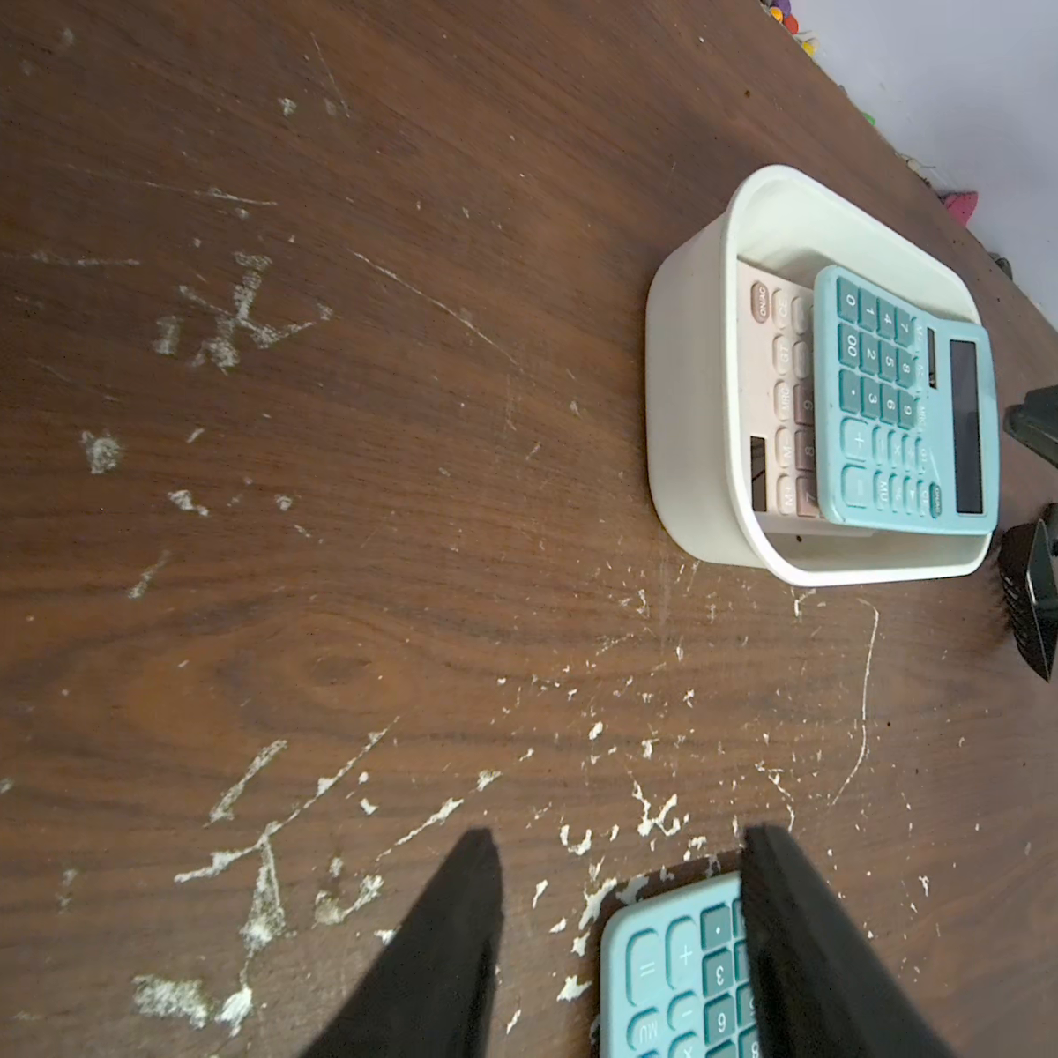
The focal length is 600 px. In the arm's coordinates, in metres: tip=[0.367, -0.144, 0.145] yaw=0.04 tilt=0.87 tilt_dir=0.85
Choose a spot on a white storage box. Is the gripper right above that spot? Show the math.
White storage box: pixel (787, 226)
Going straight down, the gripper lands at: (615, 858)
Error right in the picture ~ 0.161 m
Error up in the picture ~ 0.198 m
Picture right, in the arm's axes = (cos(yaw), sin(yaw)) = (cos(0.04), sin(0.04)) = (0.999, 0.040)
Picture up, in the arm's axes = (-sin(yaw), cos(yaw)) = (-0.040, 0.999)
Move = error right * picture right + error up * picture up = 0.161 * (0.999, 0.040) + 0.198 * (-0.040, 0.999) = (0.153, 0.204) m
Goal = tip + move = (0.367, -0.144) + (0.153, 0.204) = (0.520, 0.060) m
Length of the move = sqrt(0.153**2 + 0.204**2) = 0.255 m
Lined up (within 0.02 m)? 0.255 >= 0.02, so no
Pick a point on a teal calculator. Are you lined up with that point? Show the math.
Teal calculator: pixel (905, 376)
Going straight down, the gripper lands at: (615, 858)
Error right in the picture ~ 0.246 m
Error up in the picture ~ 0.147 m
Picture right, in the arm's axes = (cos(yaw), sin(yaw)) = (cos(0.04), sin(0.04)) = (0.999, 0.040)
Picture up, in the arm's axes = (-sin(yaw), cos(yaw)) = (-0.040, 0.999)
Move = error right * picture right + error up * picture up = 0.246 * (0.999, 0.040) + 0.147 * (-0.040, 0.999) = (0.240, 0.157) m
Goal = tip + move = (0.367, -0.144) + (0.240, 0.157) = (0.607, 0.013) m
Length of the move = sqrt(0.240**2 + 0.157**2) = 0.287 m
Lined up (within 0.02 m)? 0.287 >= 0.02, so no
